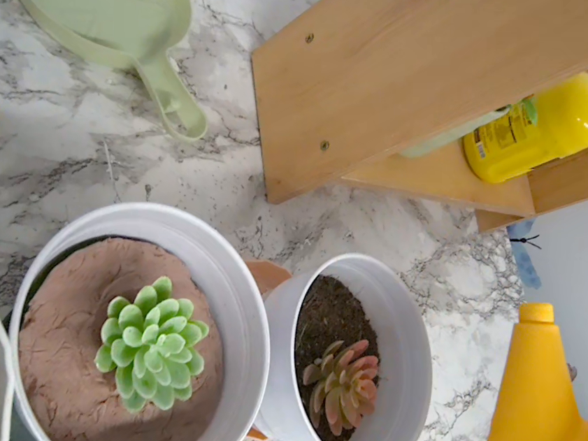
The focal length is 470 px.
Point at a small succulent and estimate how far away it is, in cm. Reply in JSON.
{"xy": [340, 382], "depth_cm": 30.7}
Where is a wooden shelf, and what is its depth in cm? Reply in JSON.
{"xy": [470, 1], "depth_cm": 32.2}
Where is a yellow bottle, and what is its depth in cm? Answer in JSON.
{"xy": [543, 127], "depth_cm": 46.1}
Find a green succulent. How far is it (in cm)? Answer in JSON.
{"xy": [152, 344], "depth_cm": 23.0}
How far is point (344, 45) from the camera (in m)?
0.39
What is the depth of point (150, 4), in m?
0.41
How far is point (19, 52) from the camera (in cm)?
34.0
